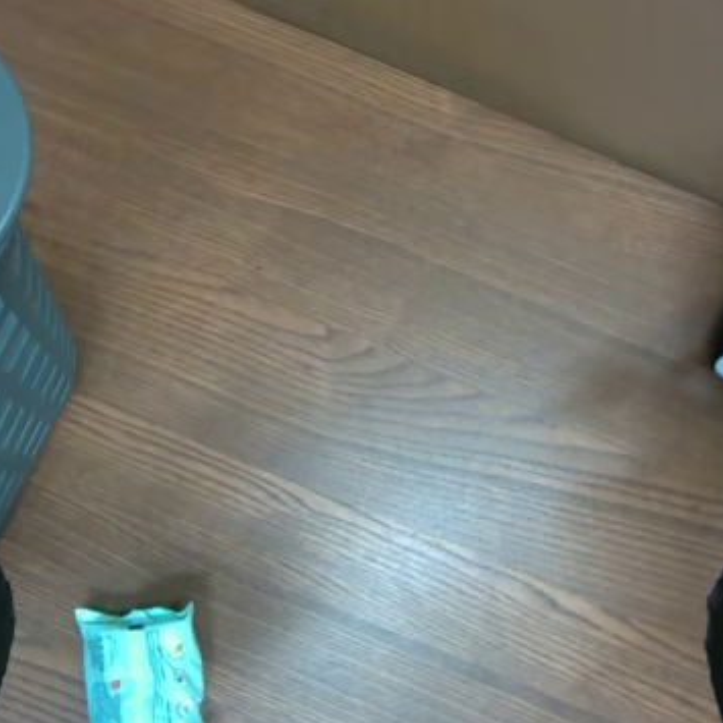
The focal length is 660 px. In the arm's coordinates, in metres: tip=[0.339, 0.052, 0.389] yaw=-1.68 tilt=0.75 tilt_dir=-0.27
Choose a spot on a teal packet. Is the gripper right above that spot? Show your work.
Teal packet: pixel (141, 646)
Spot straight below the gripper: (269, 565)
Error right in the picture ≈ -0.079 m
Error up in the picture ≈ -0.049 m
Picture right, in the arm's axes = (cos(yaw), sin(yaw)) = (cos(-1.68), sin(-1.68)) = (-0.109, -0.994)
Picture up, in the arm's axes = (-sin(yaw), cos(yaw)) = (0.994, -0.109)
Move = error right × picture right + error up × picture up = -0.079 × (-0.109, -0.994) + (-0.049) × (0.994, -0.109) = (-0.040, 0.084) m
Goal = tip + move = (0.339, 0.052) + (-0.040, 0.084) = (0.299, 0.136) m
Distance to move = √((-0.040)² + 0.084²) = 0.093 m
Lined up (within 0.02 m)? 0.093 ≥ 0.02, so no
